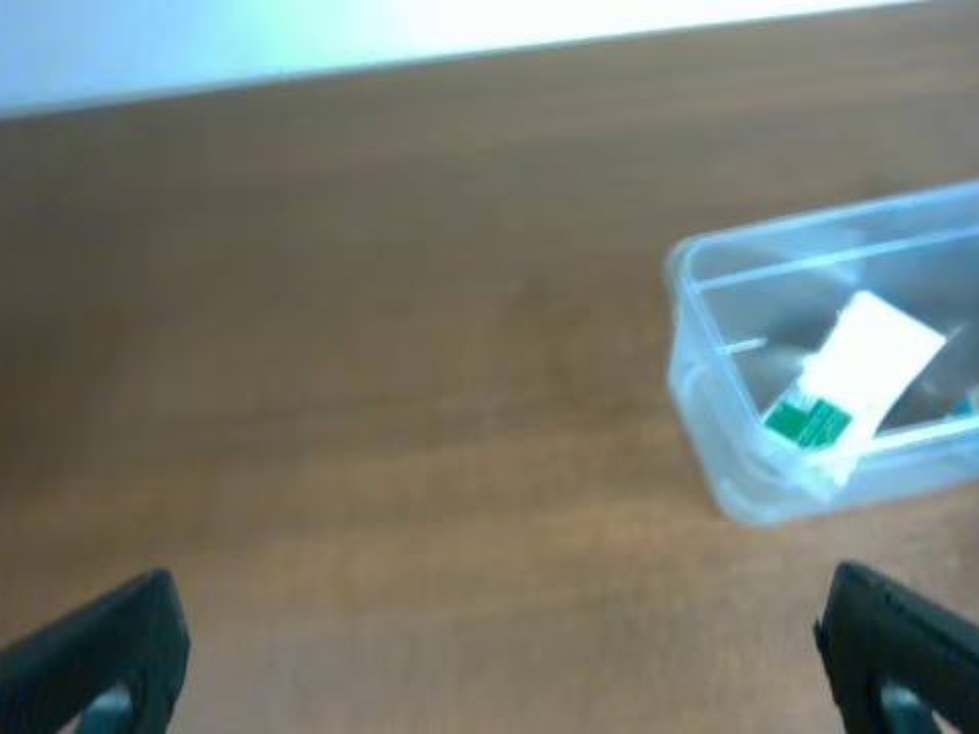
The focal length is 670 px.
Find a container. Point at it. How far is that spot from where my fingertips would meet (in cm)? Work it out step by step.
Where the fingertips would meet: pixel (502, 603), depth ≈ 9.5 cm
Container: pixel (963, 251), depth ≈ 38.9 cm
Forward = object depth − fingertip depth = 38.9 − 9.5 = 29.4 cm
Right of the fingertips ≈ 27.0 cm
Down from the fingertips ≈ -10.3 cm
Distance = √(forward² + right² + down²) = √(29.4² + 27.0² + (-10.3)²) = 41.2 cm
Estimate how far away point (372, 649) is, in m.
0.326
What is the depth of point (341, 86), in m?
0.612
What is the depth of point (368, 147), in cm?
55.7
